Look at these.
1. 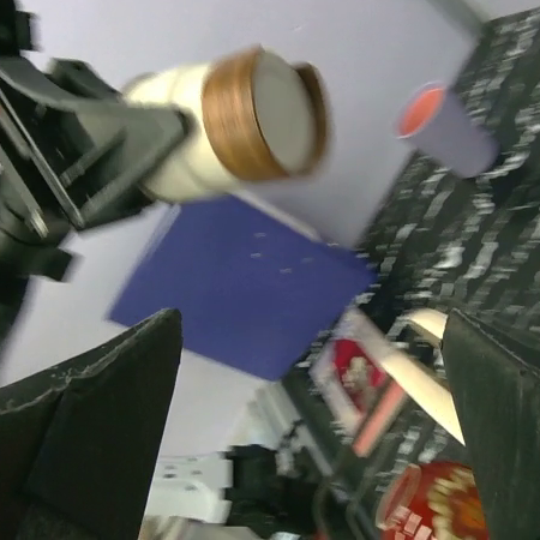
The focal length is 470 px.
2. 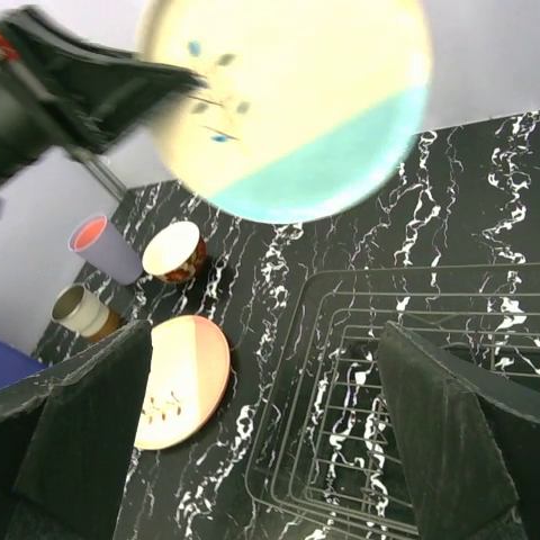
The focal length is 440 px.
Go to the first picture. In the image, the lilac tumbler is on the right.
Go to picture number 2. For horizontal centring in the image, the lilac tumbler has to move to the right.
